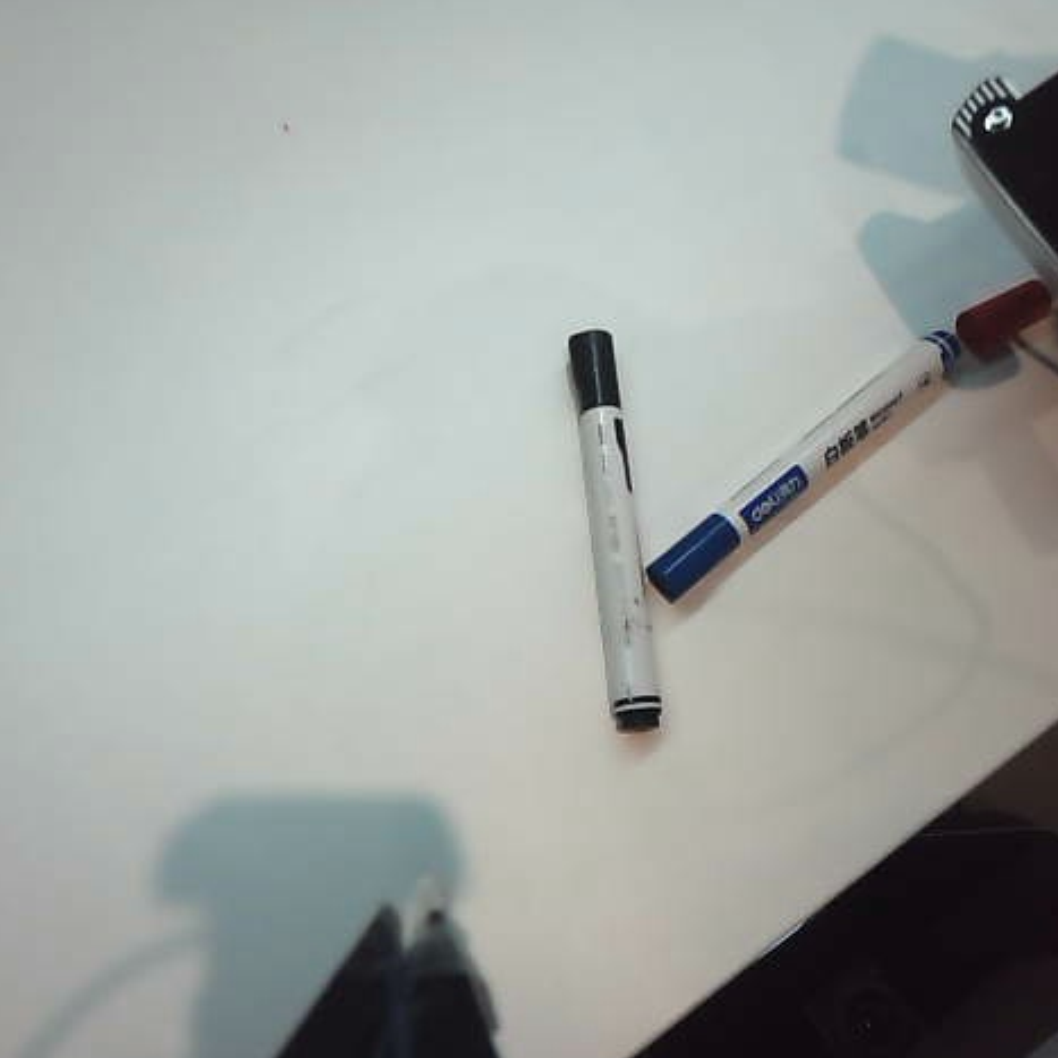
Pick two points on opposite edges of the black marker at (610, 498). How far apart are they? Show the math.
Actual span ≈ 14.3 cm
Edges: (591, 332), (638, 730)
Apparent span = √((638 - 591)² + (730 - 332)²) = 401 px
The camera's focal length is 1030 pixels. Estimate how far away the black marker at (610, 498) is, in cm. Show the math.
Distance from the camera = focal length · actual span / apparent span = 1030 · 14.3 / 401 = 36.7 cm
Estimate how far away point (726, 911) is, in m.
0.321
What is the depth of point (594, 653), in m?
0.349
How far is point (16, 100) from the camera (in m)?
0.422
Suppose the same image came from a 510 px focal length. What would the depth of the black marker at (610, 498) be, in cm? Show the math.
Distance from the camera = focal length · actual span / apparent span = 510 · 14.3 / 401 = 18.2 cm
